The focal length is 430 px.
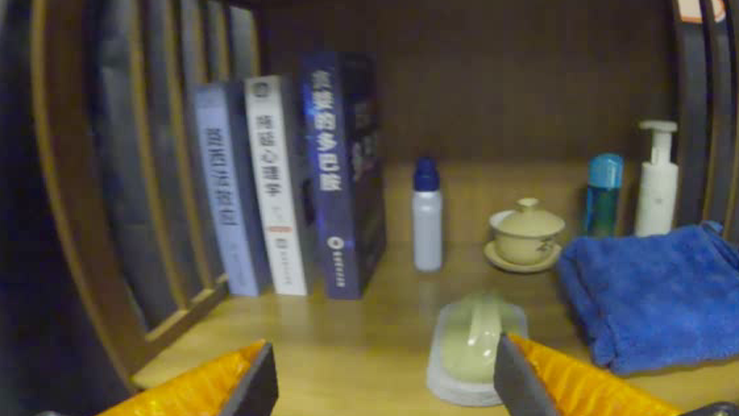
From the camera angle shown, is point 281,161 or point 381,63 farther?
point 381,63

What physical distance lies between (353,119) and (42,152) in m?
0.270

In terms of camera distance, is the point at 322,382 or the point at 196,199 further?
the point at 196,199

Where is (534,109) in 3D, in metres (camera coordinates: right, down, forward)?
(0.199, -0.135, 0.483)

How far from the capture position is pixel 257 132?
15.17 inches

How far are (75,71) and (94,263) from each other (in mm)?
154

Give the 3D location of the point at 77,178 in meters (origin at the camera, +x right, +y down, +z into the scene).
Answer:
(-0.200, -0.020, 0.245)

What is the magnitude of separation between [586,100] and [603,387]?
46.5 centimetres

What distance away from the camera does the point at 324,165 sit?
382 millimetres

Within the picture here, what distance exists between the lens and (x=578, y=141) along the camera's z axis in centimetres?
48.2

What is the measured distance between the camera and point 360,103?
0.420 metres

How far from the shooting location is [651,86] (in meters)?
0.437

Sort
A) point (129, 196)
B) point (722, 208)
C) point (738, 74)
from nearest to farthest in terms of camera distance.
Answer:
1. point (738, 74)
2. point (722, 208)
3. point (129, 196)

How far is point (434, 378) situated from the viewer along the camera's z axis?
272 mm

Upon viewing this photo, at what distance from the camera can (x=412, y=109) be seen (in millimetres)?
512

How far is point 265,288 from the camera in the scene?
44.6 cm

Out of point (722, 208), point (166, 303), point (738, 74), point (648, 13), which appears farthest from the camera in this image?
point (166, 303)

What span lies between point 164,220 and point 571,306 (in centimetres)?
37.7

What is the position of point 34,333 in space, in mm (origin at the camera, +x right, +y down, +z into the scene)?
(-527, 236, 497)

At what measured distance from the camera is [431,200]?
1.460ft

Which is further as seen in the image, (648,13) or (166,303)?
(166,303)

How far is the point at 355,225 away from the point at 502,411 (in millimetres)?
229

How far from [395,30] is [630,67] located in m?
0.300
